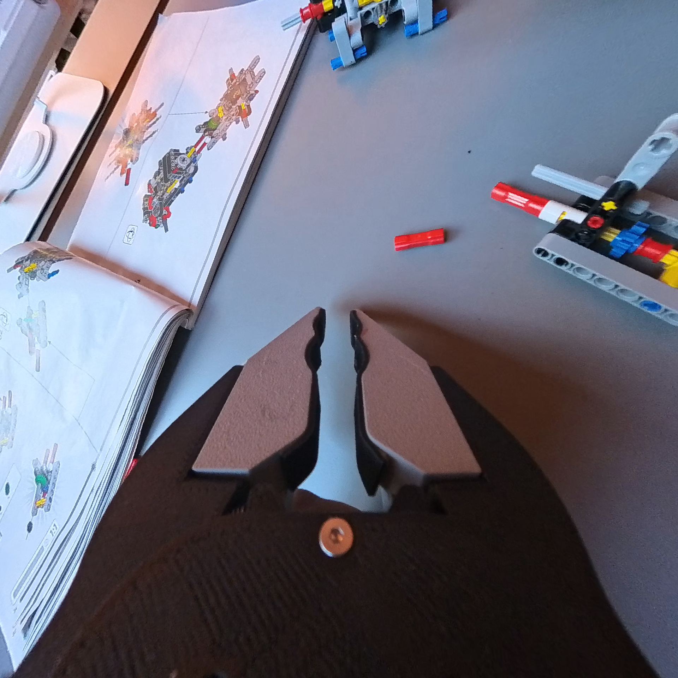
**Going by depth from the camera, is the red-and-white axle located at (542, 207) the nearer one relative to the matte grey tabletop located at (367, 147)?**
Yes

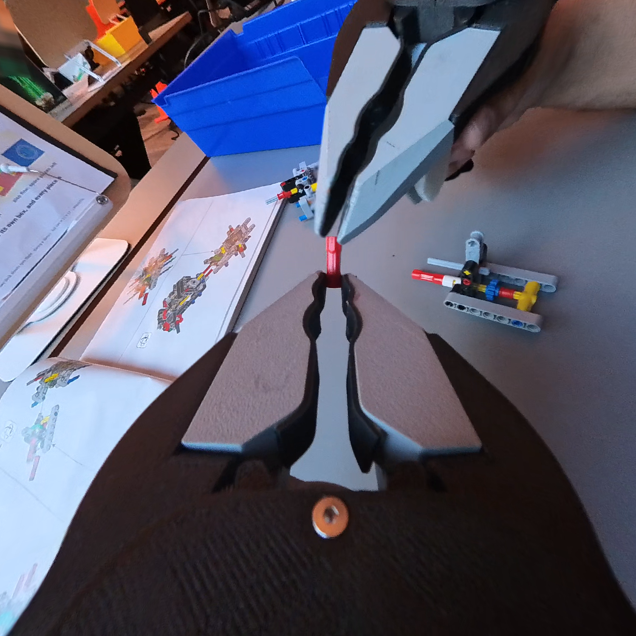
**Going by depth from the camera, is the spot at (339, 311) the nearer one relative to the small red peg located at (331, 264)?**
No

